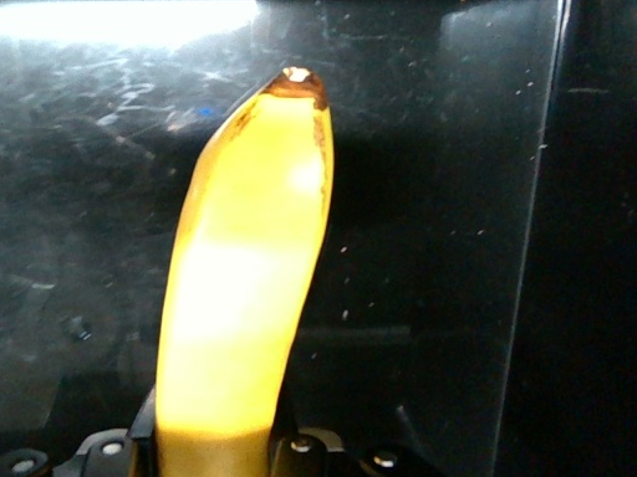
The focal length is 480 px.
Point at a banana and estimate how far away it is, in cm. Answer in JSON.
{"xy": [255, 209], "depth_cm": 10.8}
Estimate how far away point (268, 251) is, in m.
0.110
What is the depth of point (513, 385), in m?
0.172
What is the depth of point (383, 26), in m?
0.137
